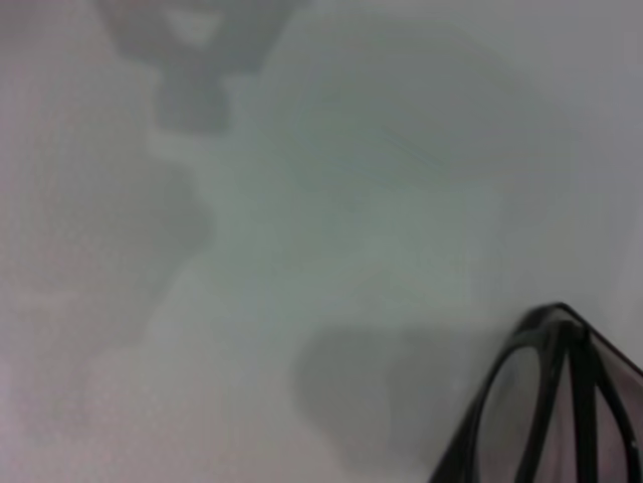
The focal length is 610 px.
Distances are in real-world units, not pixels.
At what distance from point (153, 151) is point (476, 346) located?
15.7cm

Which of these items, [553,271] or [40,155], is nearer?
[40,155]

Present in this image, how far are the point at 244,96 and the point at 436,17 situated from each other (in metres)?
0.106

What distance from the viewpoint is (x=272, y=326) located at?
9.19 inches

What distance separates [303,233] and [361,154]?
0.045 meters

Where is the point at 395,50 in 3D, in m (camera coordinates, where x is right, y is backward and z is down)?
(0.030, -0.277, -0.088)

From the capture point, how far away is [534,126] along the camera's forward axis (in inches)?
11.84

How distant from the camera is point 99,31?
0.228 metres

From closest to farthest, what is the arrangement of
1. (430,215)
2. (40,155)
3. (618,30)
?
(40,155) < (430,215) < (618,30)

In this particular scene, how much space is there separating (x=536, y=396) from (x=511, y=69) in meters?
0.156

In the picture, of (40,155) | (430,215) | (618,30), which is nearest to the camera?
(40,155)

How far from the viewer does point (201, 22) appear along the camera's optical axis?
0.244 m

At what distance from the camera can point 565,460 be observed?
256 mm

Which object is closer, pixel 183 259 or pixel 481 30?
pixel 183 259

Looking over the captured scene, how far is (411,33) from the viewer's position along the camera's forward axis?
0.282m

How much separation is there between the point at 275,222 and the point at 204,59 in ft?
0.230

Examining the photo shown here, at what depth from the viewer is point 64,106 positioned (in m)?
0.219

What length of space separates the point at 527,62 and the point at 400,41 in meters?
0.072

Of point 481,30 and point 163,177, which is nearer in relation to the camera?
point 163,177

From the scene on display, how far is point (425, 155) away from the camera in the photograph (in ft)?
0.898

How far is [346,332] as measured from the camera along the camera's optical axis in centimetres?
24.4

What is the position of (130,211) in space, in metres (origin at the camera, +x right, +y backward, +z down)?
(-0.072, -0.221, -0.012)

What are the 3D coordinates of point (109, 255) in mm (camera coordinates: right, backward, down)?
(-77, -216, 4)
